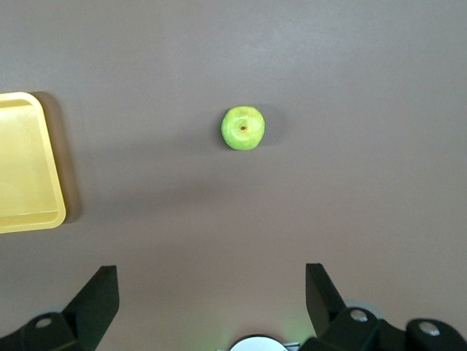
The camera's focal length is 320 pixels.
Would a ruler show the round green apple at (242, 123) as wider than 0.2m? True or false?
False
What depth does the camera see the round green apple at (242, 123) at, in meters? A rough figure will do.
~0.54m
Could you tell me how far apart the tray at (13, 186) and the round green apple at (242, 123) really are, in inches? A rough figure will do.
~19in
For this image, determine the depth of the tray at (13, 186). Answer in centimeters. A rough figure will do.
~63cm
